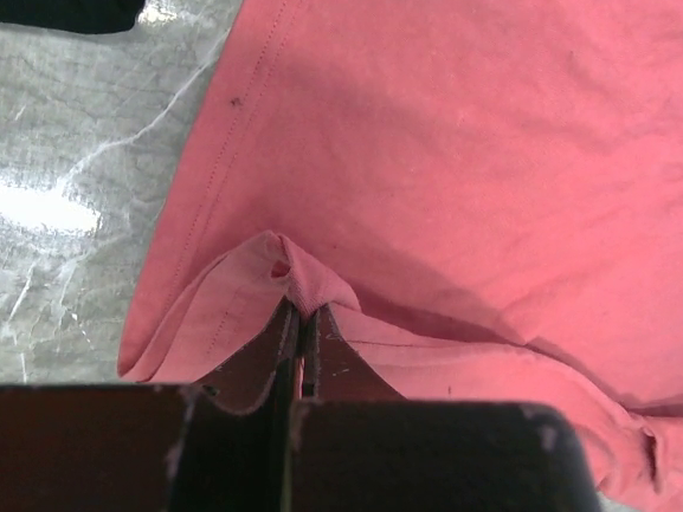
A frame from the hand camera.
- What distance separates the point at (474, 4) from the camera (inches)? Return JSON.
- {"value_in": 8.2}
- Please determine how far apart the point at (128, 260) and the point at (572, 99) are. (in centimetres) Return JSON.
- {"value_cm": 23.7}
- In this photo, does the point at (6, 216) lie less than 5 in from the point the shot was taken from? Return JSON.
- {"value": false}
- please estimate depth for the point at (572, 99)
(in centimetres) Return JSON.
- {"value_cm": 24.8}
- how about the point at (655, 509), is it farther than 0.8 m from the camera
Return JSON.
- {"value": false}
